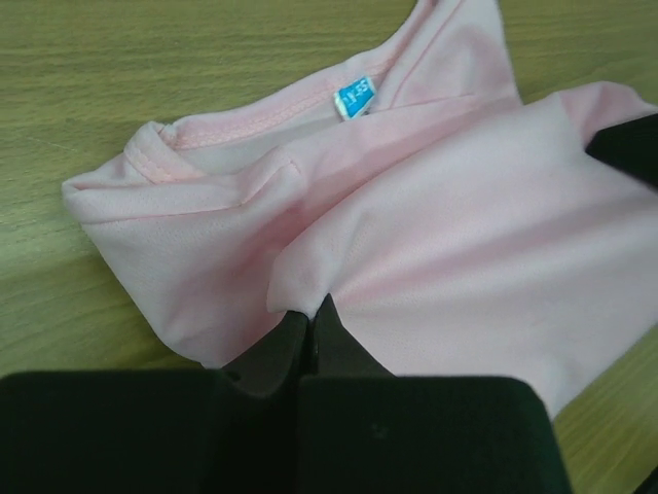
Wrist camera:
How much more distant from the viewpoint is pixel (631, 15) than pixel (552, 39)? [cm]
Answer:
about 5 centimetres
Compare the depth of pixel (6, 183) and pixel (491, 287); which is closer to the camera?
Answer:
pixel (6, 183)
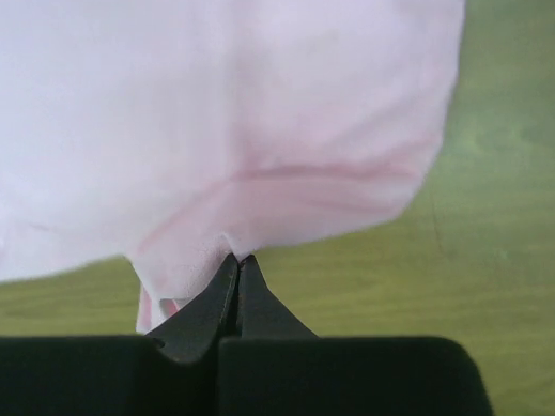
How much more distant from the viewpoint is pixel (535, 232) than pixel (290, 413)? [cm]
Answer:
about 20 centimetres
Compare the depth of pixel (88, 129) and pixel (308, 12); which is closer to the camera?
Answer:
pixel (308, 12)
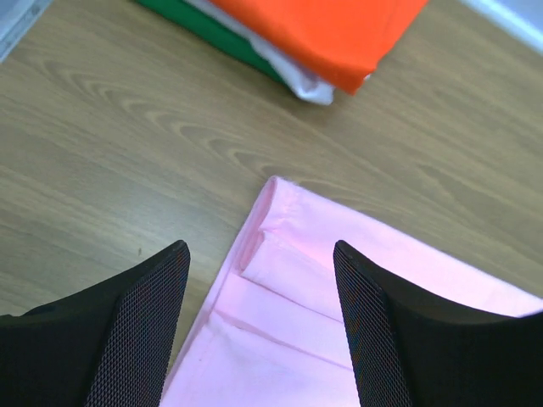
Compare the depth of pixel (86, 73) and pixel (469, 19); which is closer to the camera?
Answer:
pixel (86, 73)
